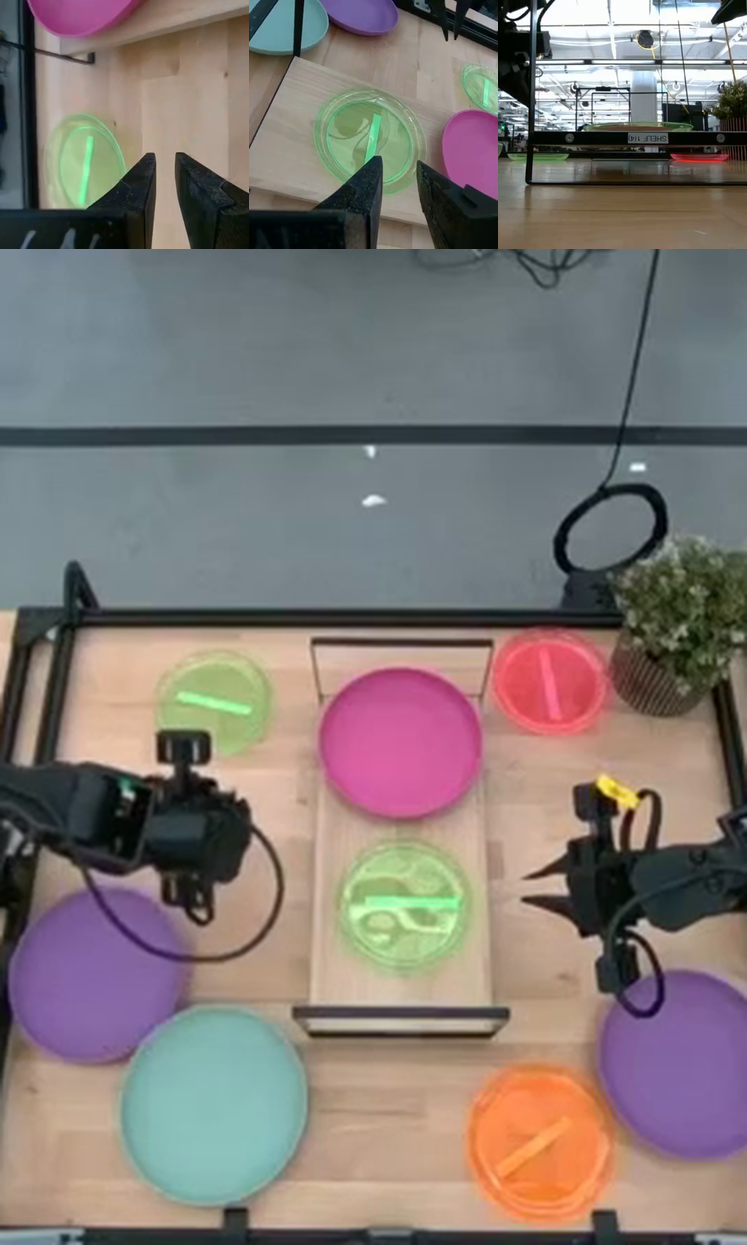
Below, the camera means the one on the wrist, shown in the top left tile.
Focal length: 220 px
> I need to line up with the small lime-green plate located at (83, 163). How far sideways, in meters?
Left: 0.097 m
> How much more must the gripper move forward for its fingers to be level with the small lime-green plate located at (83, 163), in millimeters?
About 172 mm
